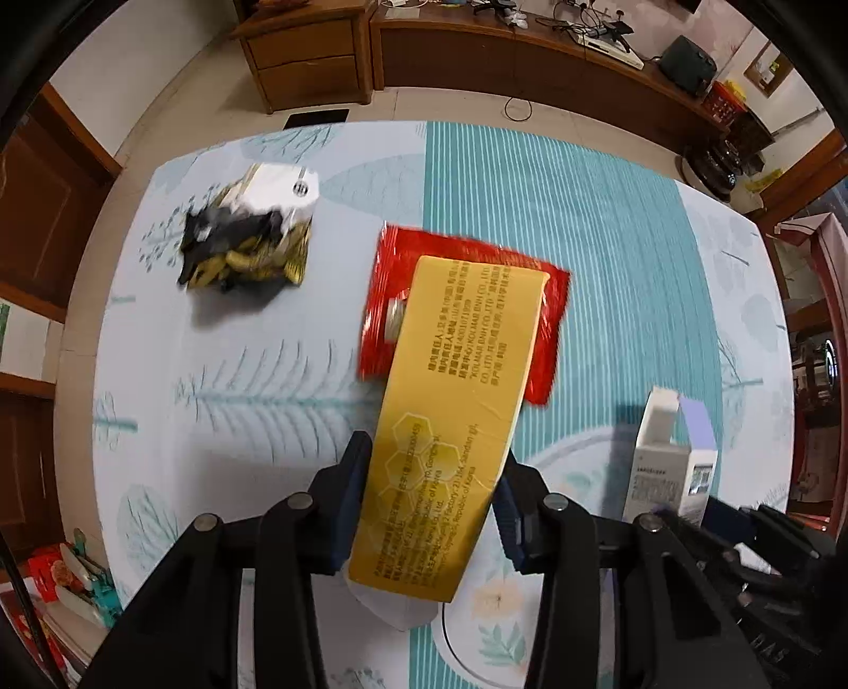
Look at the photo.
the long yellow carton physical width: 4 centimetres.
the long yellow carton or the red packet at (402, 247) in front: The long yellow carton.
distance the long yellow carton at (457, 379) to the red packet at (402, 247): 10 centimetres.
